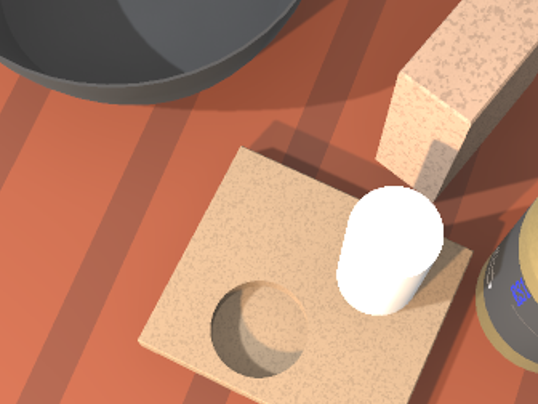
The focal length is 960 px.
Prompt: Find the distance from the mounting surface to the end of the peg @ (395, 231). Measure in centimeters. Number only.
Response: 5.5

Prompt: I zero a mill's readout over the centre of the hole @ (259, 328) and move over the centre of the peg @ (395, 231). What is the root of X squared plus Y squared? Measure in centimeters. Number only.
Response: 4.6

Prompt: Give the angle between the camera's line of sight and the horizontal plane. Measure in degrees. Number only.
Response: 72

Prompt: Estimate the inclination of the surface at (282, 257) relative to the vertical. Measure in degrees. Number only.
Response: 90

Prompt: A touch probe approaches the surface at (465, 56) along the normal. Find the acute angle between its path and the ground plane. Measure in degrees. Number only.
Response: 90

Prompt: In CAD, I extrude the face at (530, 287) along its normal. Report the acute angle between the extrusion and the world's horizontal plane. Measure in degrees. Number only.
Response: 1

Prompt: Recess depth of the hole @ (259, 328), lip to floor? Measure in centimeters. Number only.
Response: 0.9

